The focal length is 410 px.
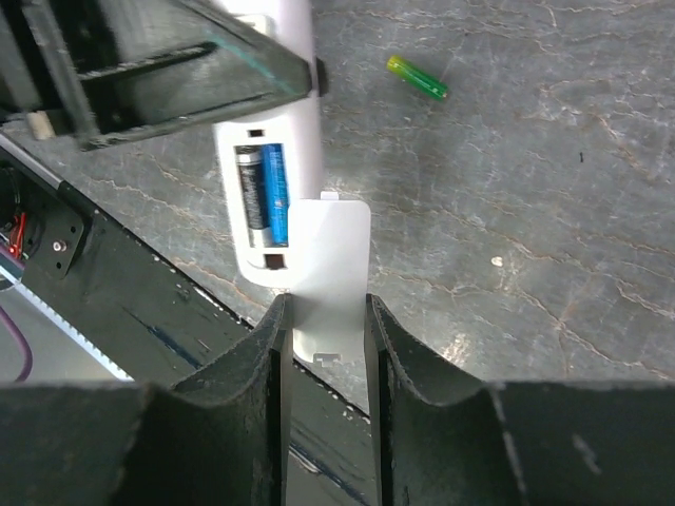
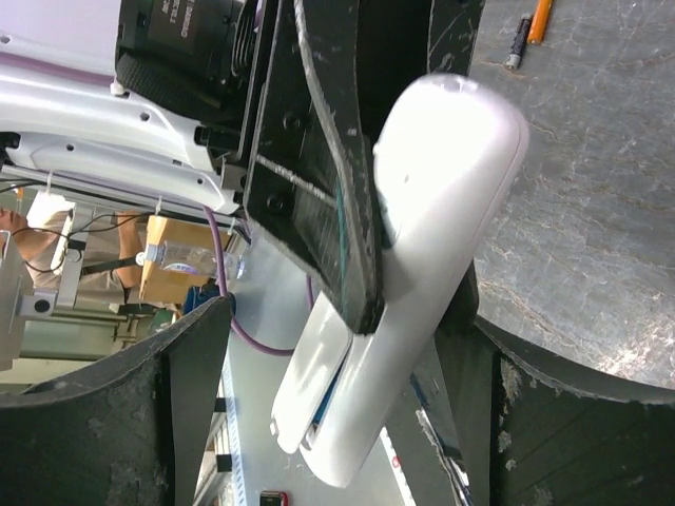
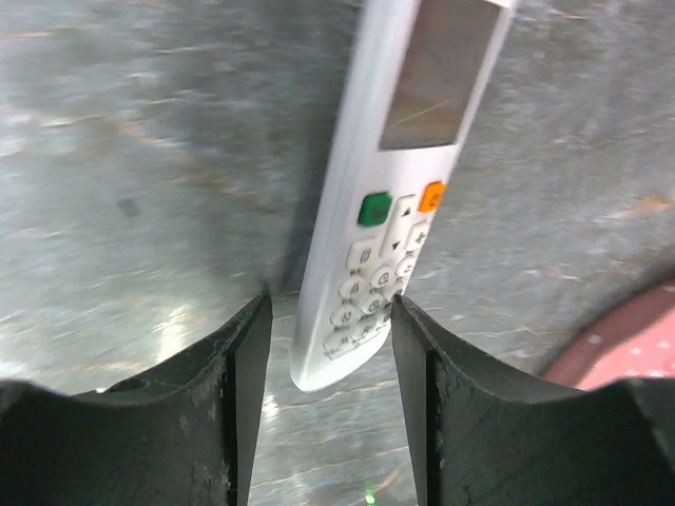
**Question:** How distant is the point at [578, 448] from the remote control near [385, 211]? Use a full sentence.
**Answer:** Measured in 3D, the distance from the remote control near [385, 211] to the point at [578, 448] is 8.4 cm.

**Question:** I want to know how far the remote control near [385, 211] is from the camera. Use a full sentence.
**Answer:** Looking through the camera, the remote control near [385, 211] is about 11.9 cm away.

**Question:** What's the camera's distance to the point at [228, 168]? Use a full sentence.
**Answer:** From the lens, the point at [228, 168] is about 12.0 cm away.

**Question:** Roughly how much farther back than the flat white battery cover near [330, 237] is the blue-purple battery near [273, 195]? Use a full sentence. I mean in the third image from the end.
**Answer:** How much farther the blue-purple battery near [273, 195] is than the flat white battery cover near [330, 237] from the camera: 3.3 cm.

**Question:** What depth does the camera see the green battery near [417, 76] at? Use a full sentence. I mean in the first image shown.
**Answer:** The z-distance from the camera to the green battery near [417, 76] is 26.3 cm.

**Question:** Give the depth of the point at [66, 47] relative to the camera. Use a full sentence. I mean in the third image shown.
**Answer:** As far as I can tell, the point at [66, 47] is 9.1 cm from the camera.

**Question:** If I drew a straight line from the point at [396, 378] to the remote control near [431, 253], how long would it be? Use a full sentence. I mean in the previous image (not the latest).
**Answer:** Measured in 3D, the distance from the point at [396, 378] to the remote control near [431, 253] is 4.2 cm.

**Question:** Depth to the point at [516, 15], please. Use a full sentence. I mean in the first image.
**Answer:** The range from the camera to the point at [516, 15] is 25.0 cm.

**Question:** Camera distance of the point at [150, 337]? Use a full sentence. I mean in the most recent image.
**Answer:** The point at [150, 337] appears at a camera distance of 14.5 cm.

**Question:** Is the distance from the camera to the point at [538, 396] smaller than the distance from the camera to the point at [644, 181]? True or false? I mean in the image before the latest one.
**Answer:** true

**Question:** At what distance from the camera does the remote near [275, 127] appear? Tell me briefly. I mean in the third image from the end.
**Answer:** The depth of the remote near [275, 127] is 16.1 cm.

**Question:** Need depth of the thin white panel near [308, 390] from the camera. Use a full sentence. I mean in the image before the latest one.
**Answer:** The photo places the thin white panel near [308, 390] at a depth of 13.6 cm.

